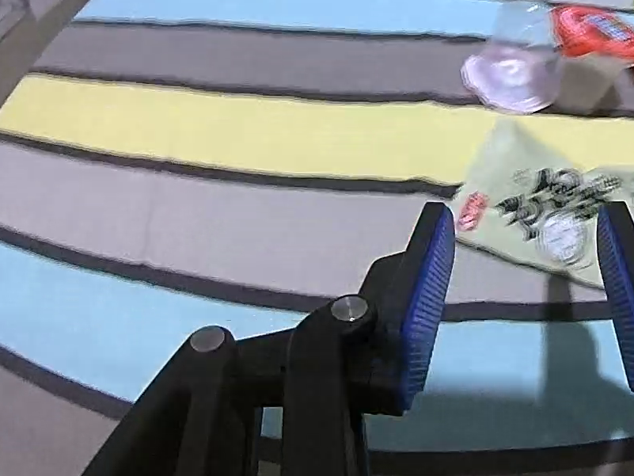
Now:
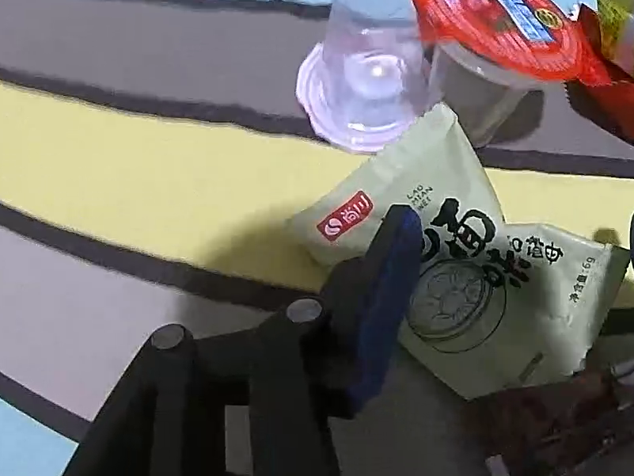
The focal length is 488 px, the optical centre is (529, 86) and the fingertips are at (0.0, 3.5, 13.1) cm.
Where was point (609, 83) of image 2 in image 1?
out of view
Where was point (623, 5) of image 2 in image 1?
out of view
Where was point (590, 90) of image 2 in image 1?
out of view
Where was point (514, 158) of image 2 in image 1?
[609, 111]
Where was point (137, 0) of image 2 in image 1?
[309, 36]
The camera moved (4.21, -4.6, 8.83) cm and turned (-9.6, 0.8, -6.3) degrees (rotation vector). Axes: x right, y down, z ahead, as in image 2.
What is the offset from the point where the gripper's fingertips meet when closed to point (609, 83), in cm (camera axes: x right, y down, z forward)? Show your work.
In image 1: out of view, so can't triangulate
Depth by eye ≈ 16.5 cm
Right of the camera = (x - centre x) × depth / focal length = (609 - 529) × 16.5 / 488 = 2.7 cm
Down from the camera = (y - centre y) × depth / focal length = (83 - 86) × 16.5 / 488 = -0.1 cm
Offset = (right, down, depth) - fingertips = (2.7, -0.1, 16.5) - (0.0, 3.5, 13.1) = (2.7, -3.6, 3.4) cm
Between the fingers? no
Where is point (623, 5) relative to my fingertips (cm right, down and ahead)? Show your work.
In image 1: out of view, so can't triangulate
Depth by eye ≈ 16.7 cm
Right of the camera = (x - centre x) × depth / focal length = (623 - 529) × 16.7 / 488 = 3.2 cm
Down from the camera = (y - centre y) × depth / focal length = (5 - 86) × 16.7 / 488 = -2.8 cm
Offset = (right, down, depth) - fingertips = (3.2, -2.8, 16.7) - (0.0, 3.5, 13.1) = (3.2, -6.3, 3.6) cm
Between the fingers? no
